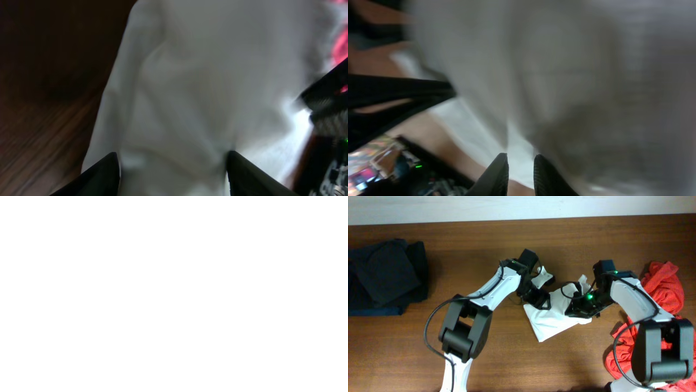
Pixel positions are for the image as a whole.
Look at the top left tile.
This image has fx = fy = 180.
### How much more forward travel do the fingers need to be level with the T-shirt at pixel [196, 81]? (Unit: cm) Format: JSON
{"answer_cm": 5.8}

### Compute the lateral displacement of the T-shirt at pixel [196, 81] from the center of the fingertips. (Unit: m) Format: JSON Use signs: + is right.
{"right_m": 0.017}

